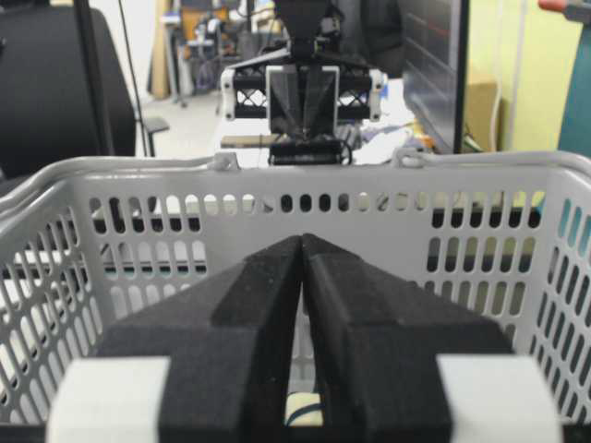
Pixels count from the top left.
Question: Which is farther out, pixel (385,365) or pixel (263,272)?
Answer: Pixel (263,272), I'd say.

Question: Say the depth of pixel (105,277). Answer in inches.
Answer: Around 20.4 inches.

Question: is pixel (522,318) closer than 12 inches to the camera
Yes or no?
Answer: no

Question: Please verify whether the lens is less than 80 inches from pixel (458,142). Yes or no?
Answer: yes

